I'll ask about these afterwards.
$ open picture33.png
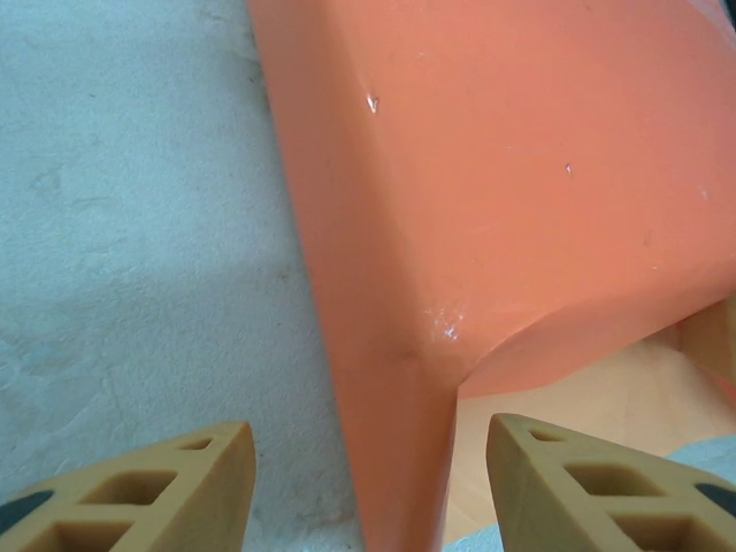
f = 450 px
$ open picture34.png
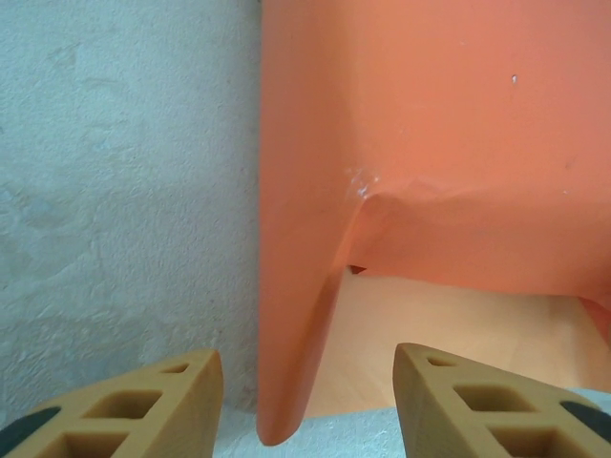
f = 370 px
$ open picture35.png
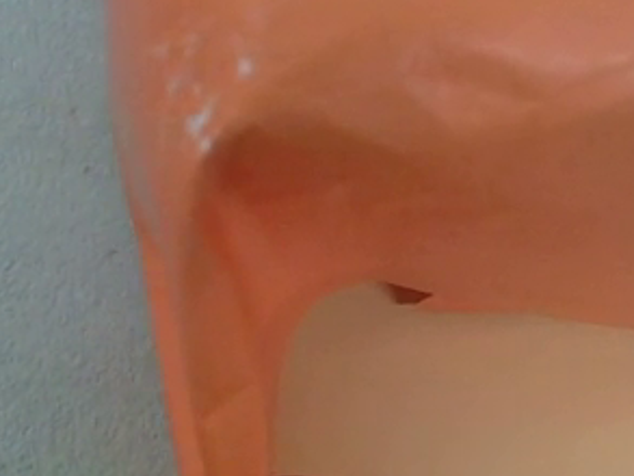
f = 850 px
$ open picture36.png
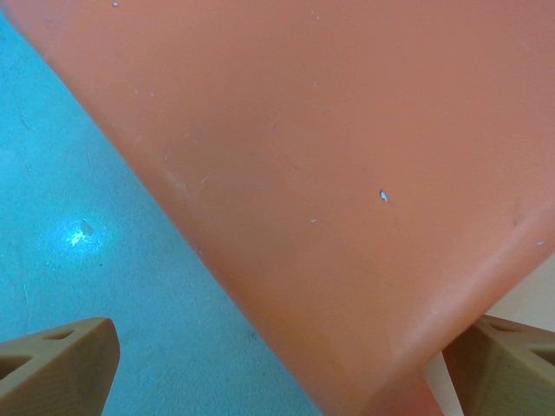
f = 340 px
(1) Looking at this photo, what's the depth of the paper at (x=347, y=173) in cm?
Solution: 8.6
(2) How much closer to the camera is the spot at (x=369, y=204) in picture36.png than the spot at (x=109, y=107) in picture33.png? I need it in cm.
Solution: 7.3
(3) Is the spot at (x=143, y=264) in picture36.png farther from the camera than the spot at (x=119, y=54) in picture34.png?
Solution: Yes.
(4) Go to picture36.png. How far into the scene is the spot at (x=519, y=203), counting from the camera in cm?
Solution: 7.5
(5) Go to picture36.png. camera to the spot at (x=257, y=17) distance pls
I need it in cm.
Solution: 9.9
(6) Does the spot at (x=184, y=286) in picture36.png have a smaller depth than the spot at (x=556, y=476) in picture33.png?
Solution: No.
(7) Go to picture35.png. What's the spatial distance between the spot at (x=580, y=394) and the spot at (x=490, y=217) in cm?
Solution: 2.7
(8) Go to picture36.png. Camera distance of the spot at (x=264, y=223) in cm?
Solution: 8.9
